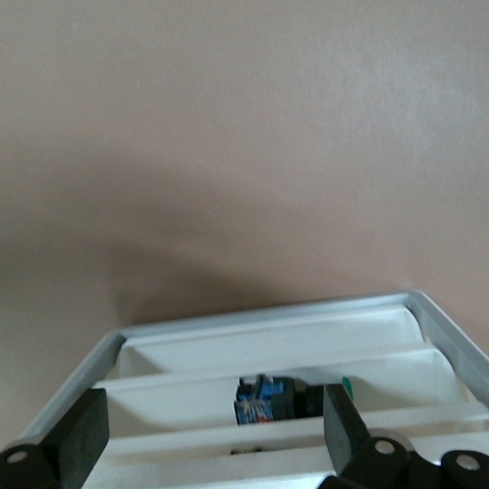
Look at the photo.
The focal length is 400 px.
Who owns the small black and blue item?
I can't tell from the photo who owns it.
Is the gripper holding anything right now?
No, nothing can be seen held between its two black fingers.
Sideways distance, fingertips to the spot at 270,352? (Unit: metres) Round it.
0.03 m right
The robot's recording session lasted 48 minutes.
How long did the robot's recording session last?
48 minutes
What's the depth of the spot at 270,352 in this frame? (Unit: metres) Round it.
0.33 m
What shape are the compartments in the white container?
They are long, narrow troughs with rounded corners.
